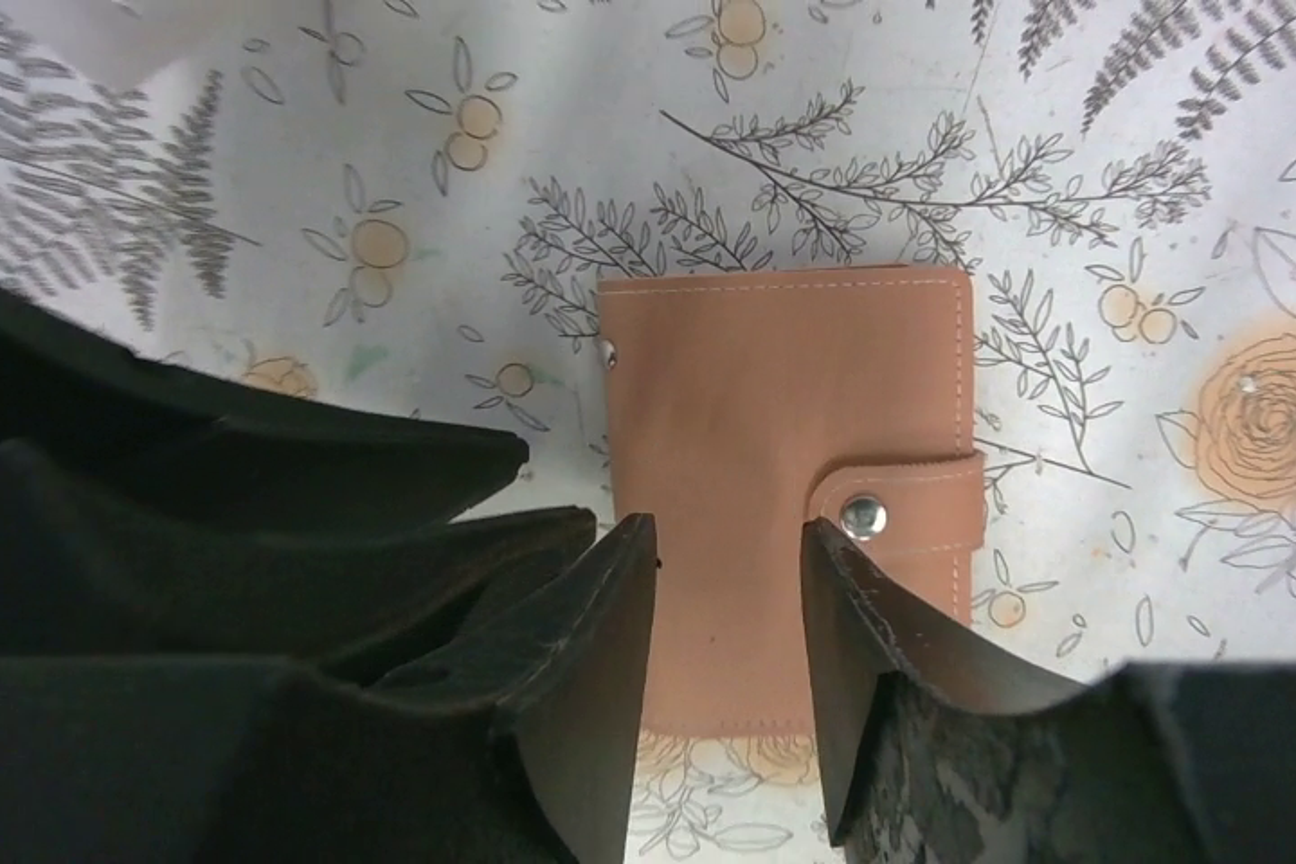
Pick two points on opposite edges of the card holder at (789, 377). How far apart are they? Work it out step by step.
Real size ~ 7.9 cm
Opposite edges: (620, 513), (981, 490)
Size in pixels = sqrt((981 - 620)**2 + (513 - 490)**2) = 362 px
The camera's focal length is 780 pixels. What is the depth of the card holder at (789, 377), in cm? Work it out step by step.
Depth = focal length * real size / size in pixels = 780 * 7.9 / 362 = 17.0 cm
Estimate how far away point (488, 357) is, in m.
0.182
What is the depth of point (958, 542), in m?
0.169
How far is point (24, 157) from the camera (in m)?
0.174
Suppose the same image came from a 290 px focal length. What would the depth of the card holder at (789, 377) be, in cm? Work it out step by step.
Depth = focal length * real size / size in pixels = 290 * 7.9 / 362 = 6.3 cm
